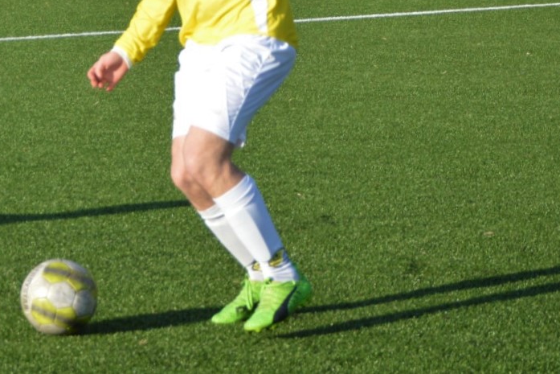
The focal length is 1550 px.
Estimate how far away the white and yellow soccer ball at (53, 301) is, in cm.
462.9
